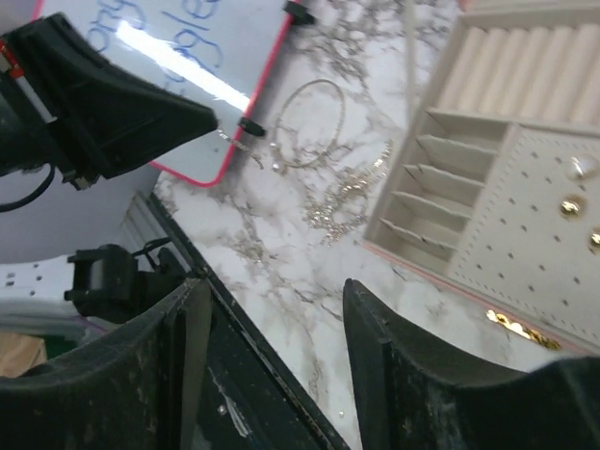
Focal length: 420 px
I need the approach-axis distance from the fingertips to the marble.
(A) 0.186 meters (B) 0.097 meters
A

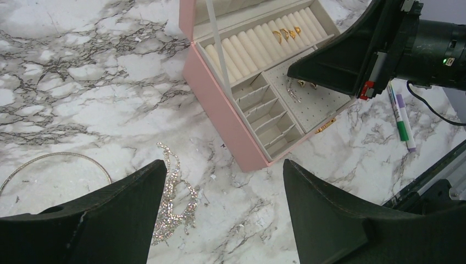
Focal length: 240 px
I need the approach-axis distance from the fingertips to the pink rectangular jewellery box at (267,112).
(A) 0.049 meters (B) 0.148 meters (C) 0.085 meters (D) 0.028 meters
B

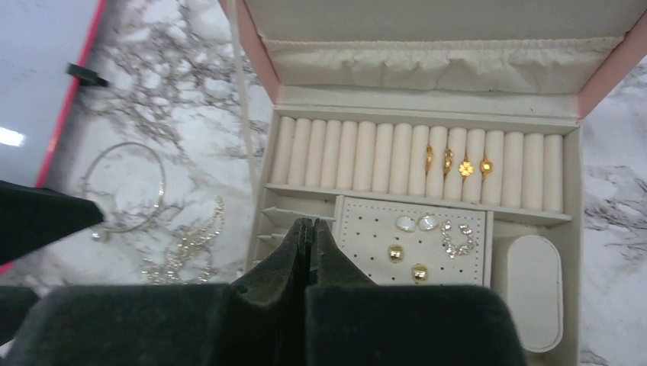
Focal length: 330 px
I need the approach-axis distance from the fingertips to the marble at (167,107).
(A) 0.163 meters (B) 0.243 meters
B

